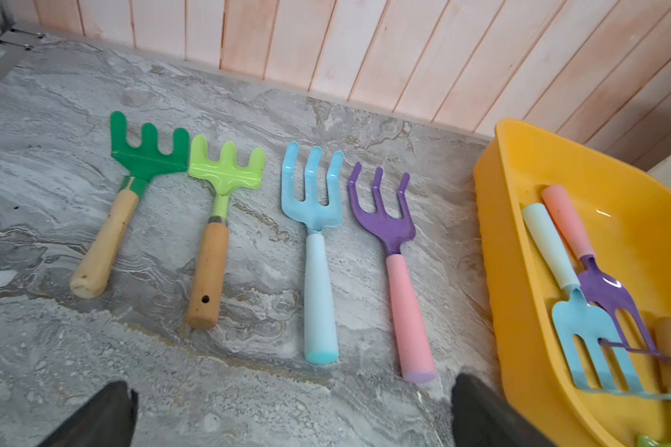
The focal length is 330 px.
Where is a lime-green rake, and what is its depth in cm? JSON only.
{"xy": [225, 174], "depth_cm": 32.8}
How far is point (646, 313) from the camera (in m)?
0.357
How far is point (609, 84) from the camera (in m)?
0.493
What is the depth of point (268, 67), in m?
0.486
